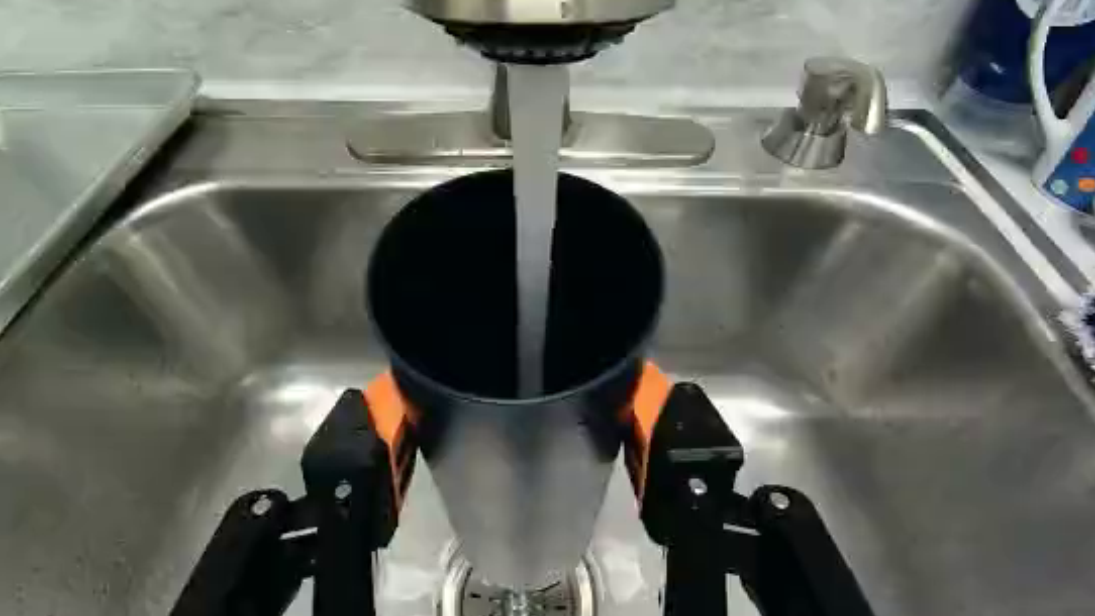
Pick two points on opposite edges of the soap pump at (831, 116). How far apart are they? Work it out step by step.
Real size ≈ 7.5 cm
Endpoints: (801, 169), (863, 63)
Apparent size = sqrt((863 - 801)^2 + (169 - 63)^2) = 123 px
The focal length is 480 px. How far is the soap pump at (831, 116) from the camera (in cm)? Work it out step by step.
Depth = focal length * real size / apparent size = 480 * 7.5 / 123 = 29.3 cm
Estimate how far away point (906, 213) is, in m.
0.305
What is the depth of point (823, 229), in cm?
32.6
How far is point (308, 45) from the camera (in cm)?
38.4
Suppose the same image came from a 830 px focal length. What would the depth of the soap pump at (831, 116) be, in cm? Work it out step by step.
Depth = focal length * real size / apparent size = 830 * 7.5 / 123 = 50.6 cm
